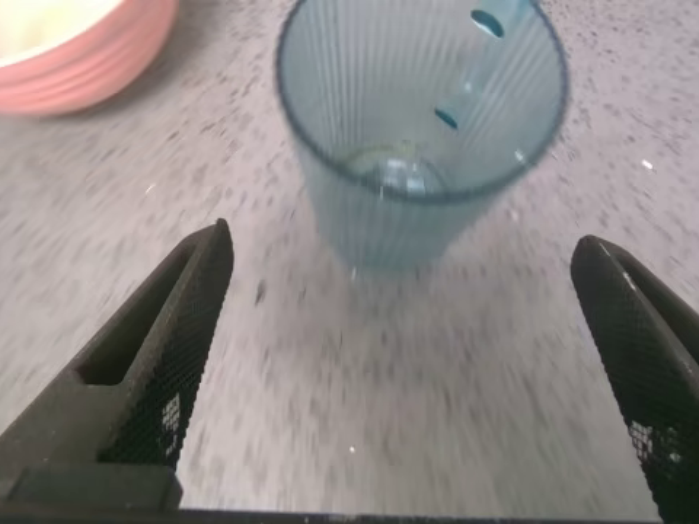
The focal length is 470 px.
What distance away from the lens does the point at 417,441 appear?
0.678ft

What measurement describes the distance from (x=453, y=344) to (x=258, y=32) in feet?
0.65

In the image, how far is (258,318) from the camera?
0.723ft

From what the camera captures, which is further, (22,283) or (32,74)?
(22,283)

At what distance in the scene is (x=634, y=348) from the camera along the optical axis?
9.5 cm

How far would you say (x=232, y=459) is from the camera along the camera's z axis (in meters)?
0.20

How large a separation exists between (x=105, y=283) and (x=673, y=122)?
309 millimetres

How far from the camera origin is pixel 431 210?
13.1cm

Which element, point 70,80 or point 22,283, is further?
point 22,283

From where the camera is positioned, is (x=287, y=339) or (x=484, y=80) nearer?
(x=484, y=80)

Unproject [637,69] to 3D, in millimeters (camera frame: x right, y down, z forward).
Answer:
(165, -111, 266)

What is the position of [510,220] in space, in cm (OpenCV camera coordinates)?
(8.2, -2.1, 23.7)

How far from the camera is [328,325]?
22.0 cm

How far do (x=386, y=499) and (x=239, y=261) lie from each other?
0.13 m

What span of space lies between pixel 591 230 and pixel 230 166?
0.611ft

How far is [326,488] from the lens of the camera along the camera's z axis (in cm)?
20.1

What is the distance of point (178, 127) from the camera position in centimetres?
24.6

